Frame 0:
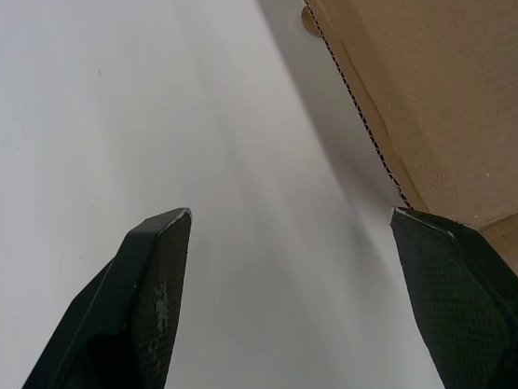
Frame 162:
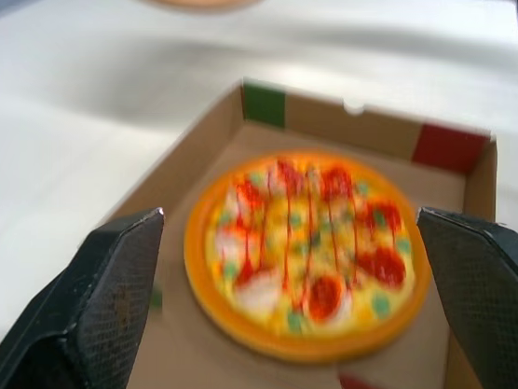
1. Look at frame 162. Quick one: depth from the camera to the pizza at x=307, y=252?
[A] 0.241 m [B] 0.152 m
[A] 0.241 m
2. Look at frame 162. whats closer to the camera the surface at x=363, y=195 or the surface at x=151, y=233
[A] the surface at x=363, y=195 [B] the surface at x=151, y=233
[B] the surface at x=151, y=233
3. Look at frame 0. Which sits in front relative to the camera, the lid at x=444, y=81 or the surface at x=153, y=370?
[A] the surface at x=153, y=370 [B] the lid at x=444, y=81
[A] the surface at x=153, y=370
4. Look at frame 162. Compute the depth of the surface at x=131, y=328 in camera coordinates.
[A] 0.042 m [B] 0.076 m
[B] 0.076 m
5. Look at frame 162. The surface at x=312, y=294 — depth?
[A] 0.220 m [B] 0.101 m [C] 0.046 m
[A] 0.220 m
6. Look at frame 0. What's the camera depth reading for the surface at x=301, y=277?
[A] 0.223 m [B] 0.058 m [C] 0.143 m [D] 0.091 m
[C] 0.143 m
